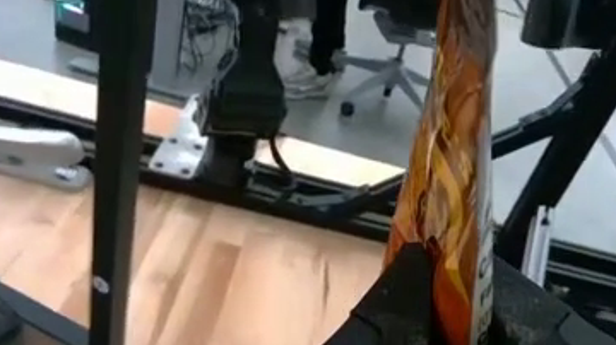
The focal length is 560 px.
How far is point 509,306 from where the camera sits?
0.073 m

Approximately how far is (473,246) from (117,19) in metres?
0.203

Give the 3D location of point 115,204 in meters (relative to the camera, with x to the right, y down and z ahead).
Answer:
(-0.093, 0.016, 0.288)

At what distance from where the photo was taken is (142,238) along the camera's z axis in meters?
0.602

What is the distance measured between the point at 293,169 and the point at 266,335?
0.246 m

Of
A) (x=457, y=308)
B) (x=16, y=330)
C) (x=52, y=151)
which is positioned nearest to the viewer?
(x=457, y=308)

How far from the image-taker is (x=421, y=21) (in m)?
0.202

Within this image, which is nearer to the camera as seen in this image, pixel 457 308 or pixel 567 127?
pixel 457 308

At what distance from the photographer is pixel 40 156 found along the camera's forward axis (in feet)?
2.057

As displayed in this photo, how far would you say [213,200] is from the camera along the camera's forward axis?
674 millimetres

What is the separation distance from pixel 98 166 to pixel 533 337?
0.824 feet

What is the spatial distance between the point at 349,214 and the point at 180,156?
8.41 inches

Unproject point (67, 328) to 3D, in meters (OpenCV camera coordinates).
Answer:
(-0.148, 0.098, 0.367)

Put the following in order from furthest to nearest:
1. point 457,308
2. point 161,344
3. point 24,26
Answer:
1. point 24,26
2. point 161,344
3. point 457,308

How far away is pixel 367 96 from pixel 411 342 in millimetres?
2534

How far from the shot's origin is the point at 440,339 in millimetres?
77

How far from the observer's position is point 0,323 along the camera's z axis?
0.883 feet

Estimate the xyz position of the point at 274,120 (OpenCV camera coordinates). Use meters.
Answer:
(-0.034, -0.056, 0.613)

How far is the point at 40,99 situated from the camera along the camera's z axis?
0.730 m

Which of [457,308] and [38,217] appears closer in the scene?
[457,308]

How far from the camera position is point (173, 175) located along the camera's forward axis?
66.0cm

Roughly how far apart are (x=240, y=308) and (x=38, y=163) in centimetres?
27.1
